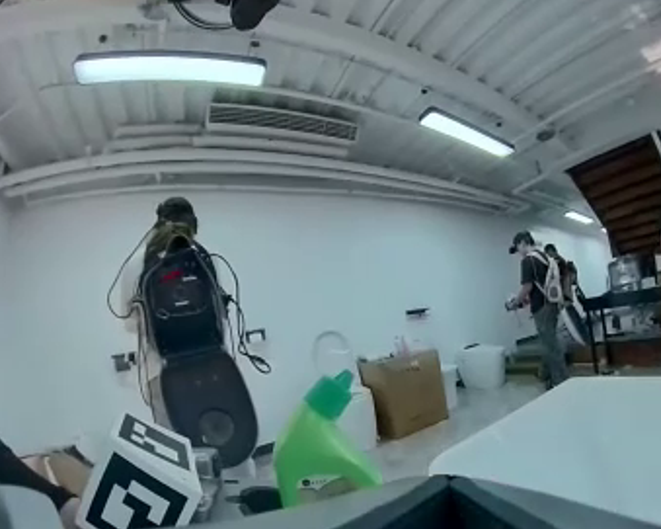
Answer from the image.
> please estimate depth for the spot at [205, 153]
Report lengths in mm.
2554
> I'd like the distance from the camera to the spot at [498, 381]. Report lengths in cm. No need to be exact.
274
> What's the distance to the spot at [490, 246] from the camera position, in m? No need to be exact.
3.97
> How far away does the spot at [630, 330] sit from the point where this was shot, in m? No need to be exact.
2.13
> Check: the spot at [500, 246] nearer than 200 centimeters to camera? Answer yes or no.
no
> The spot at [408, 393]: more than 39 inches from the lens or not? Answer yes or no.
yes
